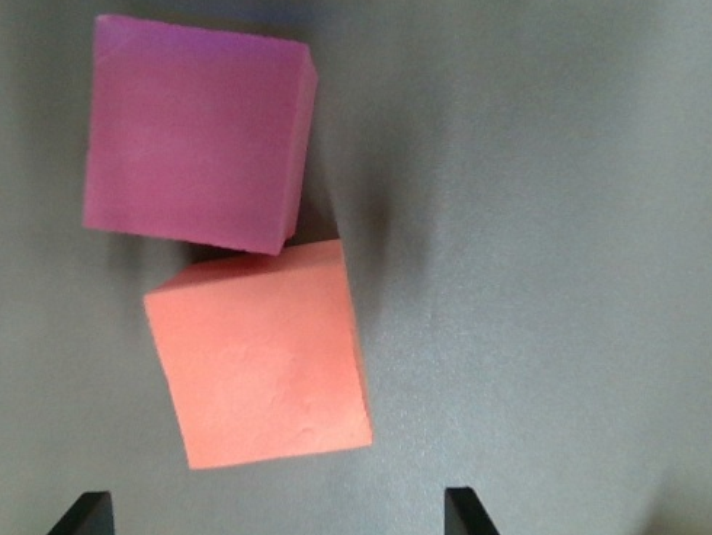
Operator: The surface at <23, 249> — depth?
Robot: 0.219 metres, roughly.
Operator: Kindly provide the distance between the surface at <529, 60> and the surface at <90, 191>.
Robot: About 0.161 metres.
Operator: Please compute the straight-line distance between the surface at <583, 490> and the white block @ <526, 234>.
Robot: There isn't a white block in this view.
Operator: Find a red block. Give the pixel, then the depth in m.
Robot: <196, 137>, 0.157 metres
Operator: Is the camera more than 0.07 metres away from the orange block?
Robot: yes
